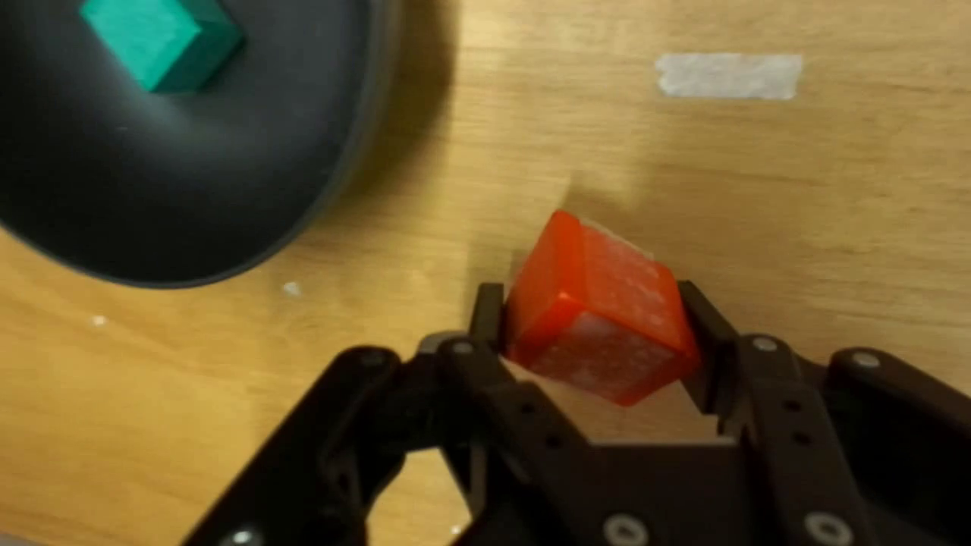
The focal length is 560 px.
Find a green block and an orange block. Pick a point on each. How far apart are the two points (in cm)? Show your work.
Green block: at (156, 42), depth ≈ 18.1 cm
Orange block: at (603, 307), depth ≈ 13.0 cm
Offset across the image ≈ 15.8 cm
Depth offset = 18.1 - 13.0 = 5.1 cm
Distance = sqrt(offset across the image^2 + depth offset^2) = sqrt(15.8^2 + 5.1^2) = 16.6 cm
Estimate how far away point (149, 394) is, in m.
0.274
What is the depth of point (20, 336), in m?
0.282
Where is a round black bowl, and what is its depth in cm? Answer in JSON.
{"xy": [190, 189], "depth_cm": 20.9}
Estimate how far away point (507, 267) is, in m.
0.212
